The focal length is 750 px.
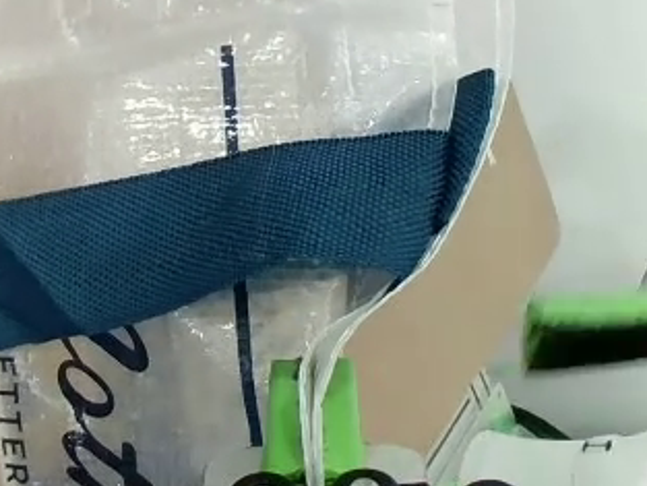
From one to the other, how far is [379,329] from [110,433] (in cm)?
40.5

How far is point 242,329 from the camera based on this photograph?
14.5 cm

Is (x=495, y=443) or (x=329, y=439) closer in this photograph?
(x=329, y=439)

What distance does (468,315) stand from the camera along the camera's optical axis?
65.6cm

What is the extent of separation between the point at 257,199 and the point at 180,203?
0.59 inches

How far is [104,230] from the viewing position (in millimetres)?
140

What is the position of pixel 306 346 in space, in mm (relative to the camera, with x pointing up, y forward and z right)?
(-20, 142, -3)

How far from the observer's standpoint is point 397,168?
13.3cm

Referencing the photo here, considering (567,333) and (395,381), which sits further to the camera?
(395,381)

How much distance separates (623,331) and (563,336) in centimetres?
1.2

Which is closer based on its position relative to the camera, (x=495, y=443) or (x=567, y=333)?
(x=567, y=333)

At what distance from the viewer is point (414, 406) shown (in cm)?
57.2

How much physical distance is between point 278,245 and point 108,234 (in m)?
0.033

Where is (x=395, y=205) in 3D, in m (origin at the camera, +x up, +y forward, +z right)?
(0.007, 0.133, 0.013)

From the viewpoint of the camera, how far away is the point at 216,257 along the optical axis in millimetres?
138

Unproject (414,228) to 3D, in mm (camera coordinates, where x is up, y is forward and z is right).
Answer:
(3, 133, 16)

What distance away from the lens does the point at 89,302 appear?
143 mm

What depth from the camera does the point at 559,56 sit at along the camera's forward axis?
1226mm

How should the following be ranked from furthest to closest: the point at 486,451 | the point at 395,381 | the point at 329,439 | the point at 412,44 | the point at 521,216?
the point at 486,451 → the point at 521,216 → the point at 395,381 → the point at 412,44 → the point at 329,439

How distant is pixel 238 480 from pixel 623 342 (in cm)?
7.6

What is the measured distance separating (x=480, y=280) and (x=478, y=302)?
0.87 inches

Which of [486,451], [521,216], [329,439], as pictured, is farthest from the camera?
[486,451]

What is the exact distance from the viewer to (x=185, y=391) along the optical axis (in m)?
0.153
